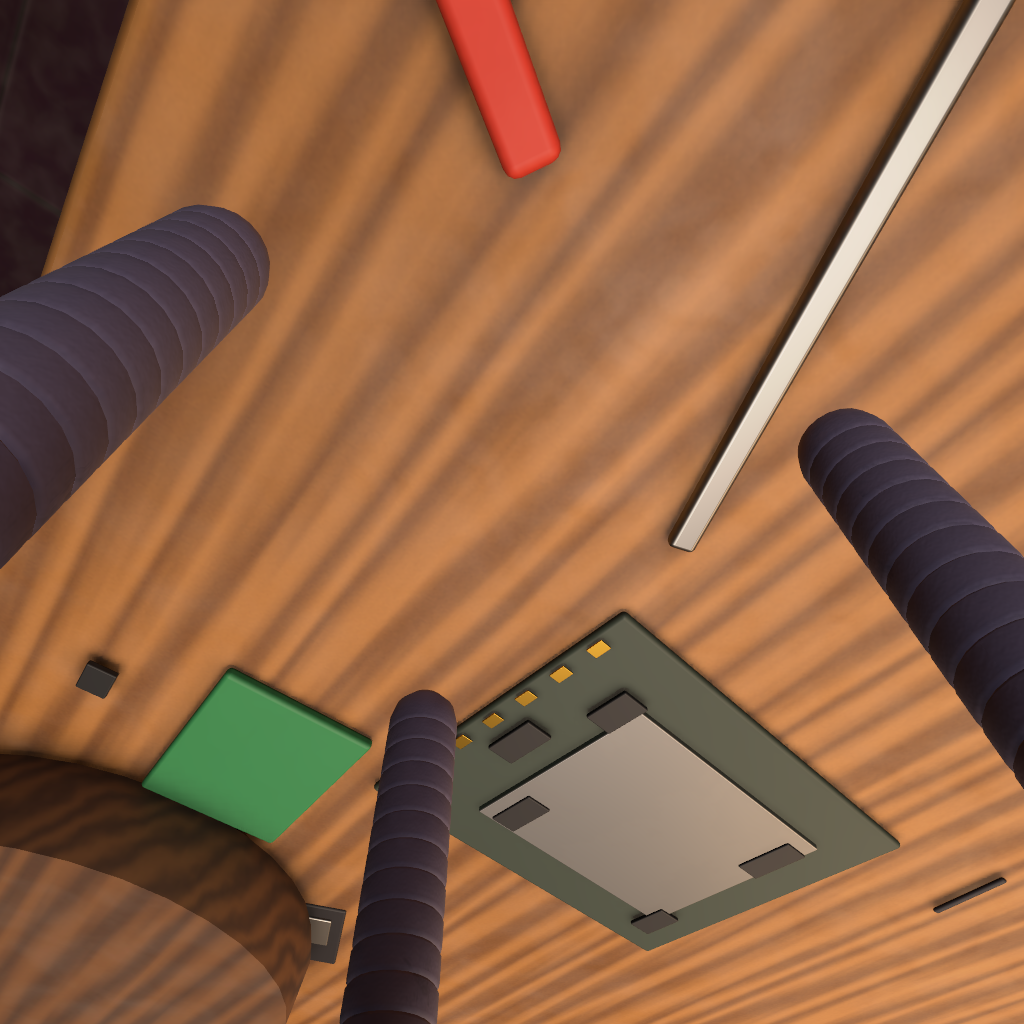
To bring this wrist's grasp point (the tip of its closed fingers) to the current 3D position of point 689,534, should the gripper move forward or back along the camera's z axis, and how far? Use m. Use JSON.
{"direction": "forward", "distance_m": 0.181}

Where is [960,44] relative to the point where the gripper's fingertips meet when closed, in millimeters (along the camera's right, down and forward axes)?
(147, -147, 76)

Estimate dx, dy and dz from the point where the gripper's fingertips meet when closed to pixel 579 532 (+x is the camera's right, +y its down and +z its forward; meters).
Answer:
(0.036, 0.014, 0.193)

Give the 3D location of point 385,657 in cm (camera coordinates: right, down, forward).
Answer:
(-7.3, 8.4, 38.7)

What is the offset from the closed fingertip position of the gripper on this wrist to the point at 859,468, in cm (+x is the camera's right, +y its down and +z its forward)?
(5.9, -0.3, -3.0)

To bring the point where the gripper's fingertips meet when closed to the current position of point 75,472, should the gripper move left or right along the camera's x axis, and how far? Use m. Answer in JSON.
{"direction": "left", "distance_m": 0.037}

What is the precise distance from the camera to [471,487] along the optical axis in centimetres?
32.4

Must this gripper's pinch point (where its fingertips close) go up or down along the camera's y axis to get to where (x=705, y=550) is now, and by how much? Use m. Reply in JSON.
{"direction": "down", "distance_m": 0.023}

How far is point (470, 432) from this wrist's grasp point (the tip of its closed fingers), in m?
0.171

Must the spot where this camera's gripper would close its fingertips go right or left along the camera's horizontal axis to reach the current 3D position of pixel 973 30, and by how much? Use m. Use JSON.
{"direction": "right", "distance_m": 0.149}

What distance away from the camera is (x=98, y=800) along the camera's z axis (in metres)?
0.435

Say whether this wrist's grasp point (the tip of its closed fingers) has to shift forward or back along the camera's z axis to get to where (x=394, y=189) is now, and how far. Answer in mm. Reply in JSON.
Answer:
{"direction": "forward", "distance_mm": 115}

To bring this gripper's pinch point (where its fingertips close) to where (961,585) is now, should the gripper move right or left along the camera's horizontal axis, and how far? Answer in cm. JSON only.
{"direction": "right", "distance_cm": 6.0}

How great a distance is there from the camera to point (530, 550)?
0.342 metres

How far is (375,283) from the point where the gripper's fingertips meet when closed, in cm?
17.0

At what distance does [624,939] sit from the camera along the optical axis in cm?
54.1

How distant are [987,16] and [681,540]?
0.215 m

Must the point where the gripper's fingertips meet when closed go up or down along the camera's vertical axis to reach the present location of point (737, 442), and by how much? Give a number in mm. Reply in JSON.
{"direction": "up", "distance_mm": 27}
